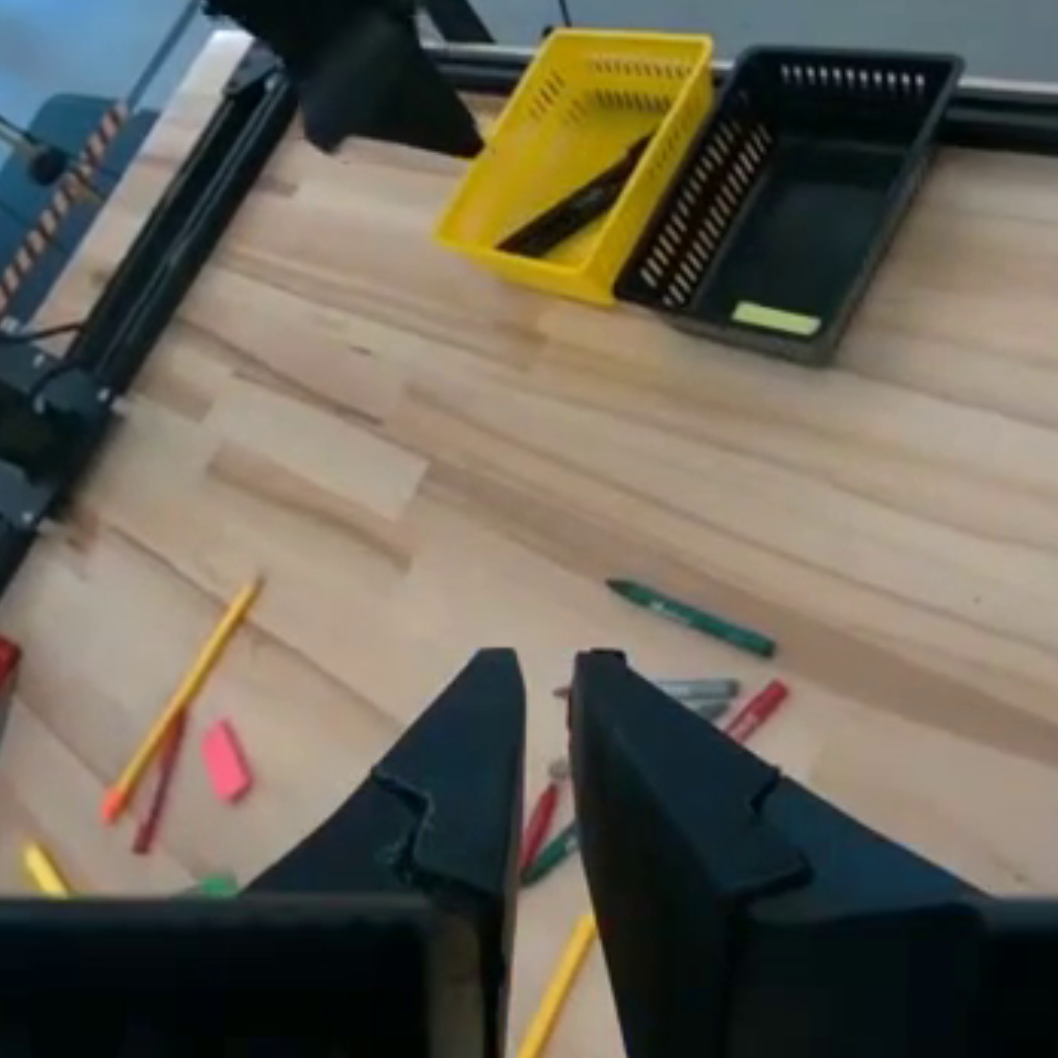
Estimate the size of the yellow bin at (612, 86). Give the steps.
Real size: about 15.6 cm
Edges: (516, 282), (641, 35)
Apparent size = sqrt((641 - 516)^2 + (282 - 35)^2) = 277 px
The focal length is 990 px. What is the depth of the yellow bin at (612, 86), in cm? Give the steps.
Distance = focal length * real size / apparent size = 990 * 15.6 / 277 = 55.8 cm
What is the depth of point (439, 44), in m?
0.71
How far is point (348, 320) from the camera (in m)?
0.67
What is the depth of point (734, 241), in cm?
53.1
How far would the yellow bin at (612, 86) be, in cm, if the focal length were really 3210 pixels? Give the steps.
Distance = focal length * real size / apparent size = 3210 * 15.6 / 277 = 180.8 cm
